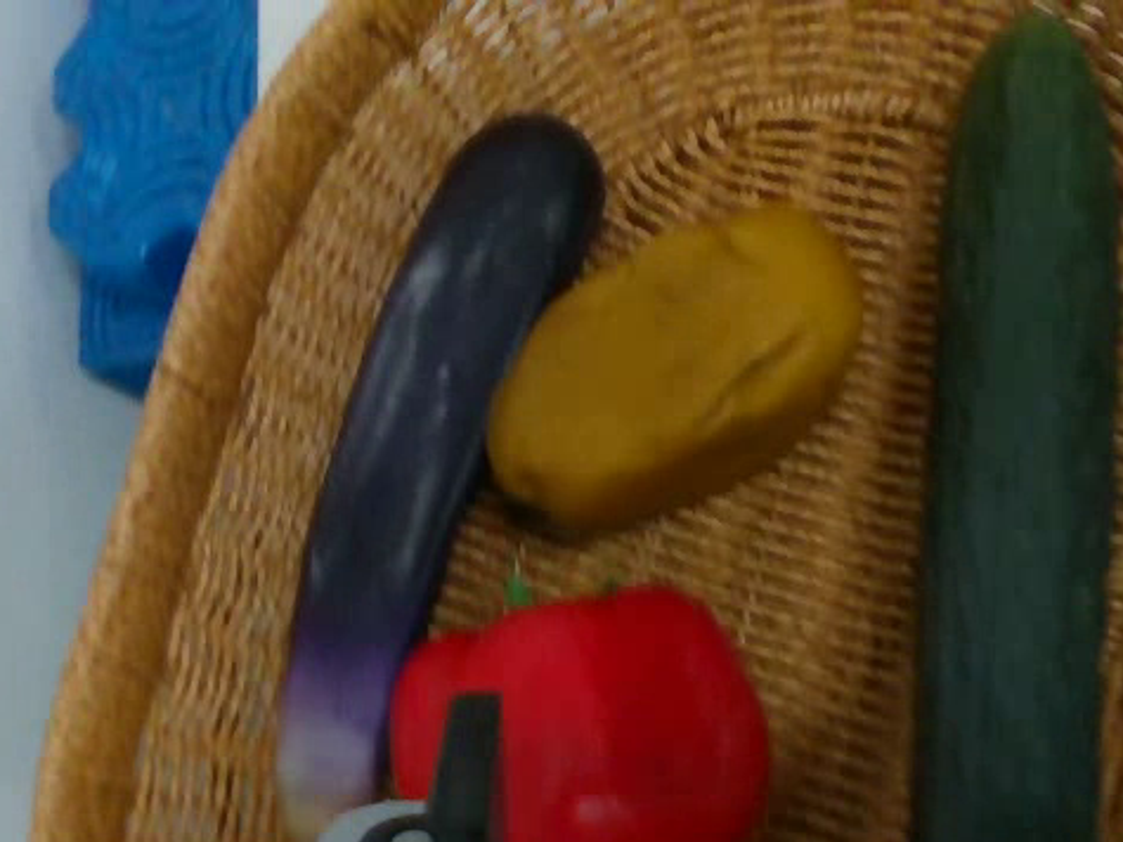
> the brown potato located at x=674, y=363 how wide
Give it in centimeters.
The width of the brown potato located at x=674, y=363 is 5.9 centimeters.
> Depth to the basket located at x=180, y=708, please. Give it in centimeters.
Looking through the camera, the basket located at x=180, y=708 is about 34.7 centimeters away.
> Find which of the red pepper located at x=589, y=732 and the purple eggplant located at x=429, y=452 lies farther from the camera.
Of the red pepper located at x=589, y=732 and the purple eggplant located at x=429, y=452, the more remote from the camera is the purple eggplant.
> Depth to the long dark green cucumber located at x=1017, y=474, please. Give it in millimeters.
The long dark green cucumber located at x=1017, y=474 has a depth from the camera of 285 millimeters.
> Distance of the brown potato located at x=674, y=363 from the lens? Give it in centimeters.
The camera sees the brown potato located at x=674, y=363 at a depth of 30.8 centimeters.
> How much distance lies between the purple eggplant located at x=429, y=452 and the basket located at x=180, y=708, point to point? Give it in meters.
The Euclidean distance from the purple eggplant located at x=429, y=452 to the basket located at x=180, y=708 measures 0.086 meters.
